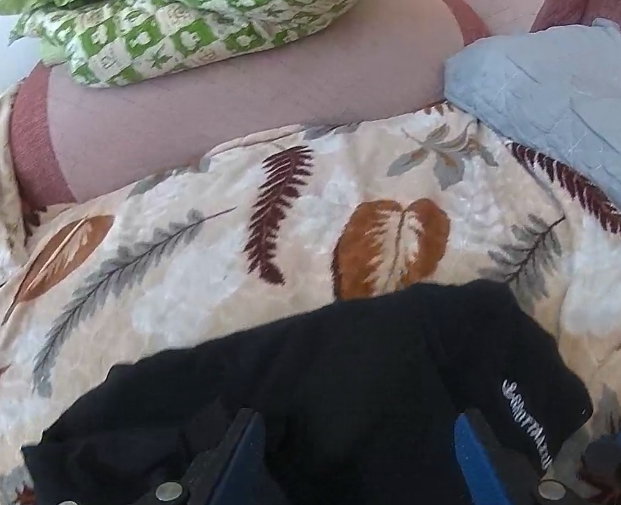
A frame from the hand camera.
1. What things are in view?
Black garment, leaf-patterned blanket, pink cushion-like item, green-and-white fabric item, grey-blue quilted fabric, gripper jaws
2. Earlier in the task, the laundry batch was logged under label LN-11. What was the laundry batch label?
The laundry batch label was LN-11.
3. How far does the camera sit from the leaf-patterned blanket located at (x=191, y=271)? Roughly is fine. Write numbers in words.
three hundred twenty-three millimetres
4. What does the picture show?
A gripper is over a black garment lying on a leaf-patterned blanket, with pink, green-and-white and grey-blue fabric items behind it.
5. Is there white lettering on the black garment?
Yes, near its right edge
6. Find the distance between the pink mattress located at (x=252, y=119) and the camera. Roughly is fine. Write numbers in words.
four hundred eighty-nine millimetres
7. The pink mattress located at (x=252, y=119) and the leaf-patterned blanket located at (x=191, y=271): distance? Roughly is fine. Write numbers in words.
two hundred fifty-eight millimetres
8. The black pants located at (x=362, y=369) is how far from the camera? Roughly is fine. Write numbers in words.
two hundred millimetres
